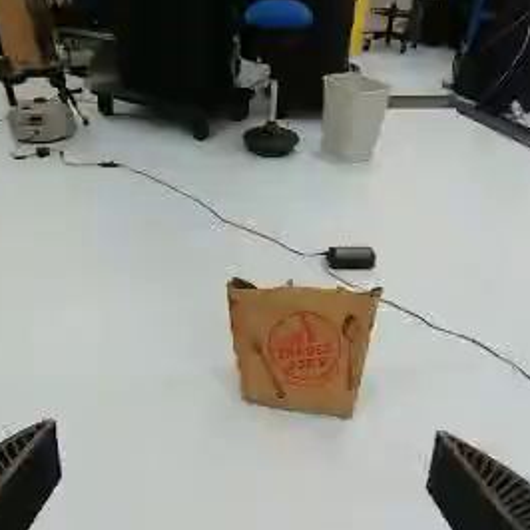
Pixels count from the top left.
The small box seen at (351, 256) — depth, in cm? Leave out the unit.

179.4

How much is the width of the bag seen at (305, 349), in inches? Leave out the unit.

13.1

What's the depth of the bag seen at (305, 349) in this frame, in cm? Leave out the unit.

120.3

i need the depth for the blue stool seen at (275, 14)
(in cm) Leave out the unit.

205.6

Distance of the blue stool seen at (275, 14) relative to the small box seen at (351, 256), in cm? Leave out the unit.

115.2

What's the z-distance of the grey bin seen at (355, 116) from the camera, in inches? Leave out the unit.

95.8

